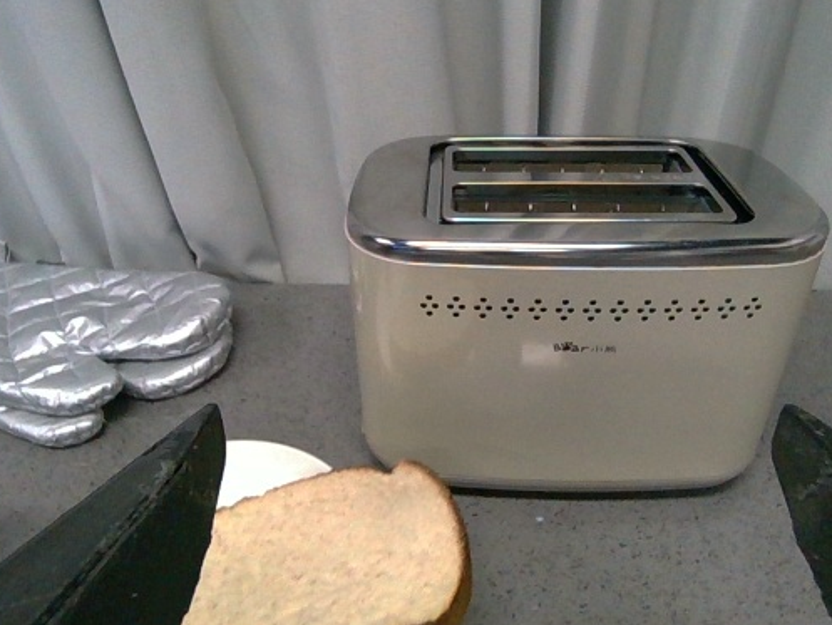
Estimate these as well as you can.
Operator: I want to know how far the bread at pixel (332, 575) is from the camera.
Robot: Roughly 29.2 cm from the viewpoint.
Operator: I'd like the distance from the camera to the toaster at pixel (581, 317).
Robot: It's 33.3 cm away.
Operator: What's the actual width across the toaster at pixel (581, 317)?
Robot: 23.5 cm
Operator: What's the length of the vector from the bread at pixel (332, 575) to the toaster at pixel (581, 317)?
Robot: Just about 16.7 cm.
